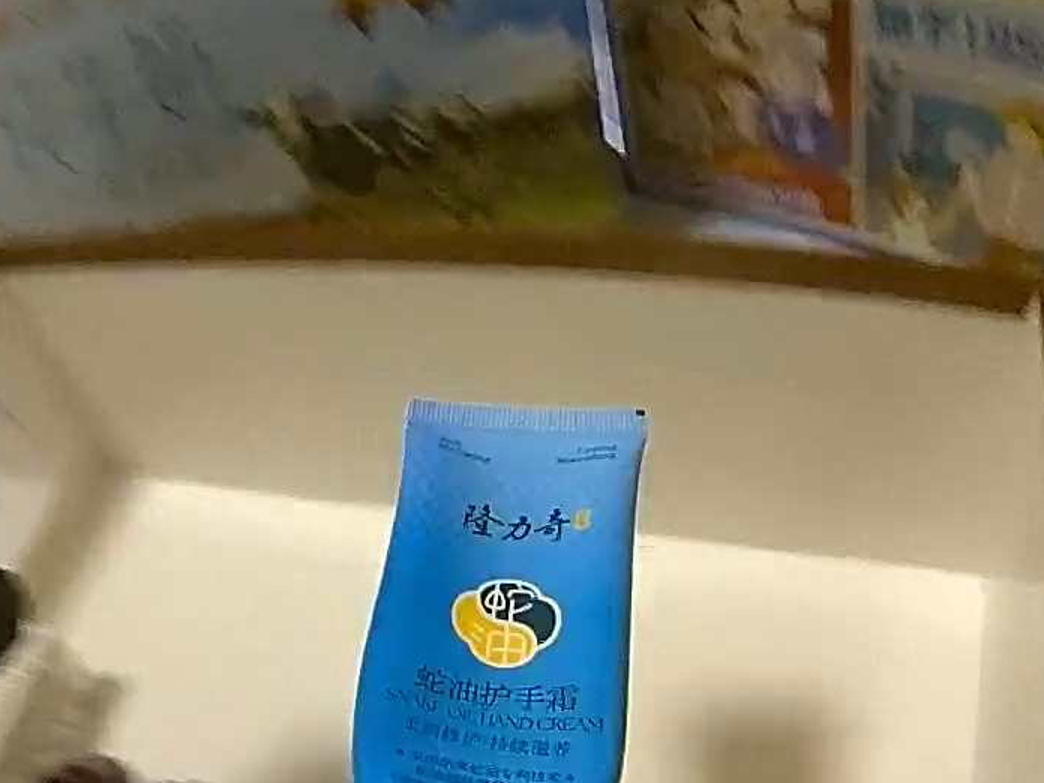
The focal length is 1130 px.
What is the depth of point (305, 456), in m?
0.383
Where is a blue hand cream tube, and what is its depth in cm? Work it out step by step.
Position in the image: (489, 716)
Edges: (352, 758), (619, 776)
Size in pixels = √((619 - 352)² + (776 - 758)²) = 268 px
True size ≈ 3.4 cm
Distance = focal length × true size / size in pixels = 1130 × 3.4 / 268 = 14.3 cm
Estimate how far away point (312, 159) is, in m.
0.409
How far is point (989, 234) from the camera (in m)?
0.394
